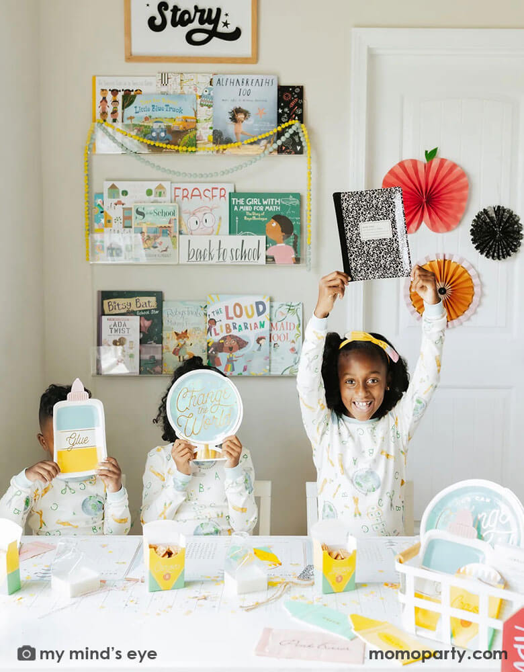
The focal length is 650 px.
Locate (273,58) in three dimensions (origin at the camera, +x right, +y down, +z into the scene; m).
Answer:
(0.04, -1.10, 2.58)

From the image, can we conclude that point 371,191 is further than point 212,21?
No

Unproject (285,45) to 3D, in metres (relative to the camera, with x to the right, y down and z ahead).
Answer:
(0.09, -1.15, 2.58)

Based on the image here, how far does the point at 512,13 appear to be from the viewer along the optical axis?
8.47 feet

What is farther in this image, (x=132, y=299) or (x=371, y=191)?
(x=132, y=299)

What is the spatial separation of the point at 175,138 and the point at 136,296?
2.13 ft

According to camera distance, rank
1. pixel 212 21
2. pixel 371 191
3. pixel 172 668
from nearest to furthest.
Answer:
pixel 172 668 → pixel 371 191 → pixel 212 21

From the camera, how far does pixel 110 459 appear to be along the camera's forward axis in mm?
1741

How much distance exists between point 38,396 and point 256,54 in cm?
161

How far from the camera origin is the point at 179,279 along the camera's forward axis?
2.66 metres

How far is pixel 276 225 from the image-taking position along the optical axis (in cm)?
261

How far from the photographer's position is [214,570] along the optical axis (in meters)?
1.45

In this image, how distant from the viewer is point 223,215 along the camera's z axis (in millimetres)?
2607

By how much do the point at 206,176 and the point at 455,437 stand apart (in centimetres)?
149

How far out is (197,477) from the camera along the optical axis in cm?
196

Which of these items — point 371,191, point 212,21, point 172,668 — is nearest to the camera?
point 172,668

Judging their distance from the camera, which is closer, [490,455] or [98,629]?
[98,629]

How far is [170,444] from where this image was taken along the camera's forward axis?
209 centimetres

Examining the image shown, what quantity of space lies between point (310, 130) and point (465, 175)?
0.66 meters

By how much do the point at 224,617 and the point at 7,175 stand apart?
5.76 ft

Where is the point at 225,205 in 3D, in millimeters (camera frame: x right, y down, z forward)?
(-147, -525, 2607)

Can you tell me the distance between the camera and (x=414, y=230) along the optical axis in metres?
2.66

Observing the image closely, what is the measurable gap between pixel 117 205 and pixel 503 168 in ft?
5.18
